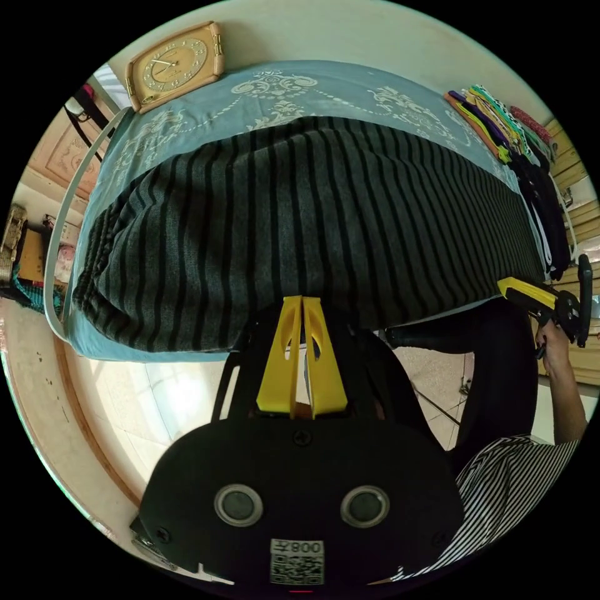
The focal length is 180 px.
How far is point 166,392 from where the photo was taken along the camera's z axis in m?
1.053

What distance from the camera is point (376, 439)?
4.6 cm

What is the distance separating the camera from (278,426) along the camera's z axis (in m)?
0.051

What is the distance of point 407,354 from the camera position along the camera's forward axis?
1104 millimetres

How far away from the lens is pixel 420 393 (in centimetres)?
102.8

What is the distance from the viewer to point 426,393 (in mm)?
1007

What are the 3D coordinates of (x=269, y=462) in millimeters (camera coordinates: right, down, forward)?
(-10, 47, 40)

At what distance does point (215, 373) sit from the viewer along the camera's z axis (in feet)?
3.640

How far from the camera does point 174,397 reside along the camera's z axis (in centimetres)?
105.7

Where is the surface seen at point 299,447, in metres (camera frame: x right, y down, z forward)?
(-0.001, 0.044, 0.045)

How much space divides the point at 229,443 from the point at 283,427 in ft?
0.063

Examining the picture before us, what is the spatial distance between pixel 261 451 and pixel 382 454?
3.9 centimetres

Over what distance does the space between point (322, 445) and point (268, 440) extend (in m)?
0.017

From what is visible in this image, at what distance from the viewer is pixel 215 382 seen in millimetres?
1100

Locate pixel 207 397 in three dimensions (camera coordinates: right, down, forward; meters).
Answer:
(-0.697, 0.676, 1.088)
